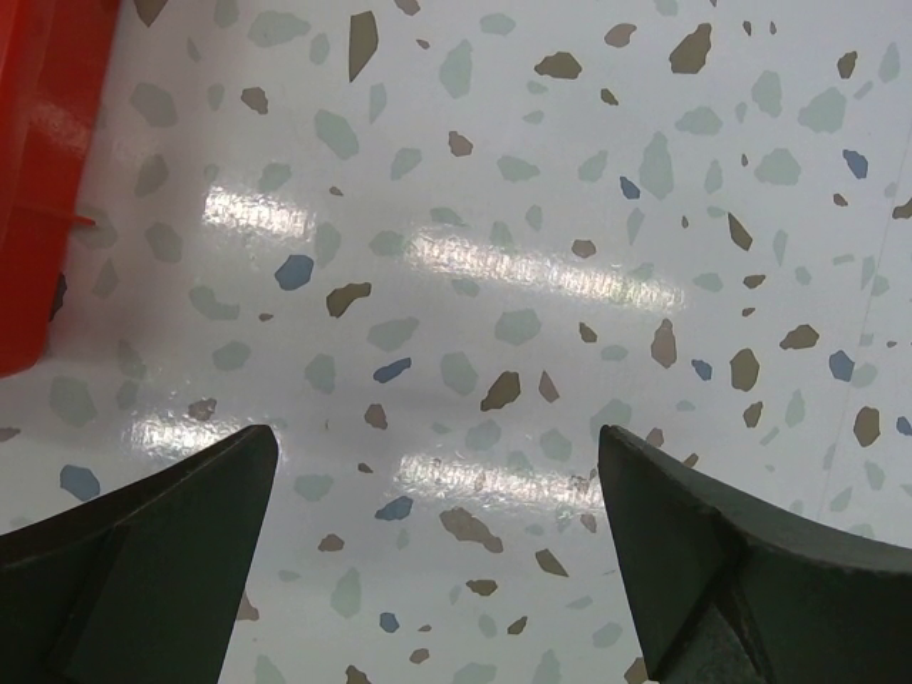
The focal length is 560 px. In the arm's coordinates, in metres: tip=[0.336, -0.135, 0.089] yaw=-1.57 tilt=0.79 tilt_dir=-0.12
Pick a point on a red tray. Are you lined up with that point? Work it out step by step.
Red tray: at (39, 32)
Going straight down, the gripper lands at: (418, 395)
Offset right in the picture ≈ -0.096 m
Offset up in the picture ≈ 0.101 m
Picture right, in the arm's axes = (cos(yaw), sin(yaw)) = (cos(-1.57), sin(-1.57)) = (0.001, -1.000)
Picture up, in the arm's axes = (-sin(yaw), cos(yaw)) = (1.000, 0.001)
Move = offset right × picture right + offset up × picture up = -0.096 × (0.001, -1.000) + 0.101 × (1.000, 0.001) = (0.101, 0.096) m
New position = tip + move = (0.336, -0.135) + (0.101, 0.096) = (0.437, -0.039) m
Length of the move = √(0.101² + 0.096²) = 0.139 m
Lined up (within 0.02 m)? 0.139 ≥ 0.02, so no
